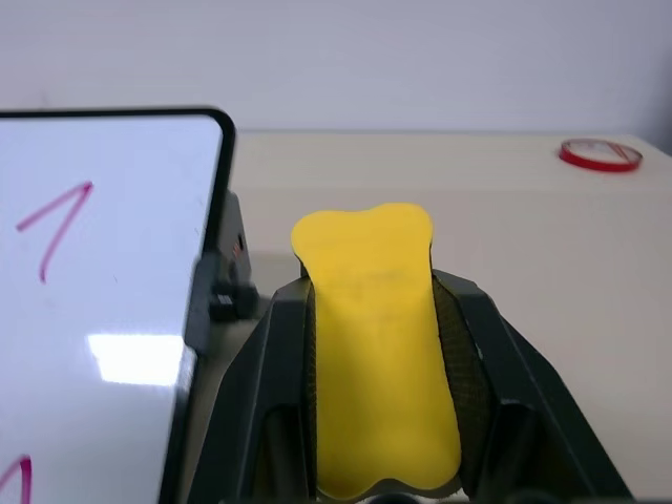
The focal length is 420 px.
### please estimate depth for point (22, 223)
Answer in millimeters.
Point (22, 223) sits about 160mm away.

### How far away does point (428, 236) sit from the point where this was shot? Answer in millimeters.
It's 102mm away.

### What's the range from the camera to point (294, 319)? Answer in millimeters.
It's 77mm away.

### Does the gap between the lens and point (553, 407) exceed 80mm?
No.

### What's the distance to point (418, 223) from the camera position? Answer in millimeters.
It's 106mm away.

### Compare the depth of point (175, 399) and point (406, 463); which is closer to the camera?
That's point (406, 463).

